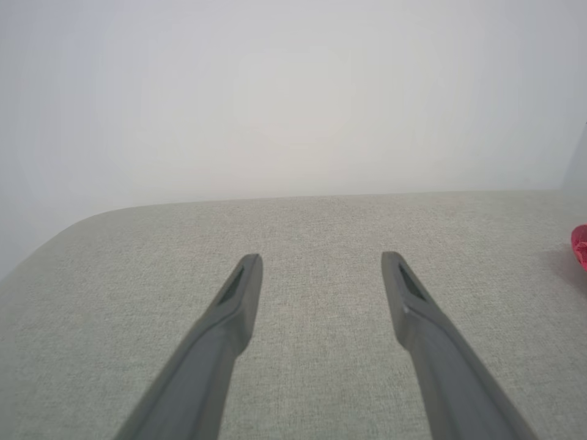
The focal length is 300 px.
What distance separates the point at <63, 120> from the camera in millimeters? Leave out the unit.
Answer:
565
Which sits further from the lens, the point at <337, 416> or the point at <406, 128>?
Answer:
point at <406, 128>
depth from camera for the point at <19, 241>
I need it in millimeters. Leave out the unit.
Answer:
684
Give an estimate of the distance between the point at <389, 85> and the point at <335, 33>. I need it in millimeters. Leave out the unit.
Answer:
134
Figure out whether the point at <431, 382> or the point at <335, 33> is nearer the camera.
Answer:
point at <431, 382>
What's the distance from my viewpoint to the point at <389, 85> in millimeters? Leave out the unit.
Answer:
539
Between the point at <19, 241> and the point at <431, 382>, what's the distance in millimeters? Leave out the unit.
Answer:
872
